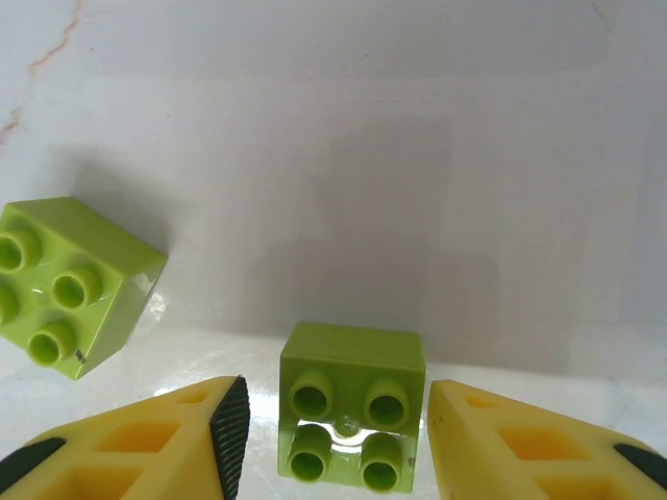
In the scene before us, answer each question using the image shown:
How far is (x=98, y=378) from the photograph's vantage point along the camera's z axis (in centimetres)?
12.0

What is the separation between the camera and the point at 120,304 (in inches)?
3.81

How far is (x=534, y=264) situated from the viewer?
97 mm

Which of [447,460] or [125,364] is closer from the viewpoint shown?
[447,460]

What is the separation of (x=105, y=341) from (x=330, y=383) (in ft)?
0.187

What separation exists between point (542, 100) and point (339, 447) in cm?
8.9

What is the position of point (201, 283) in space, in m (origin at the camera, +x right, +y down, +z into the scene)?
(-0.035, 0.009, 0.109)

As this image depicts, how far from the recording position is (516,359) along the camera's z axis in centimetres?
10.2

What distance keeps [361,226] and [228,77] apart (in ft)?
0.155

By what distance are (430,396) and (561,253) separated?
45 millimetres

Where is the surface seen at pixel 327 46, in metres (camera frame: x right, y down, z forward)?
(-0.001, -0.046, 0.092)

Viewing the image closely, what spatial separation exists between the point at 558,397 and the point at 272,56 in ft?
0.358

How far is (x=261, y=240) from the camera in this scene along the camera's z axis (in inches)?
4.10

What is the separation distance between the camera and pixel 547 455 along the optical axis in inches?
2.75

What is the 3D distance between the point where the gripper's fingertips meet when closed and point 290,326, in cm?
2.3

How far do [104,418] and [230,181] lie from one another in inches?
2.27

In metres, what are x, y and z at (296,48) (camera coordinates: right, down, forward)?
(-0.008, -0.046, 0.093)

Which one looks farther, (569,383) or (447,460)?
(569,383)

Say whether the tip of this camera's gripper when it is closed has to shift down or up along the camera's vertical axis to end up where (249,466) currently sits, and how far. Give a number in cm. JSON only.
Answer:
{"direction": "down", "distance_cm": 3.0}

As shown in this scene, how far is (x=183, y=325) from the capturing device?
11.2cm

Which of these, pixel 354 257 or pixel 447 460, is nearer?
pixel 447 460

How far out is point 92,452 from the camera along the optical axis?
0.060 meters

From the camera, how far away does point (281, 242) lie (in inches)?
4.08

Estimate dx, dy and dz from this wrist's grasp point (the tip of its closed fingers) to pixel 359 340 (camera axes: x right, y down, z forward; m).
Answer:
(0.005, -0.012, 0.004)

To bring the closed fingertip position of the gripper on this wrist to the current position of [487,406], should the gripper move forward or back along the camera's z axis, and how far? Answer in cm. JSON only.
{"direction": "back", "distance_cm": 1.8}
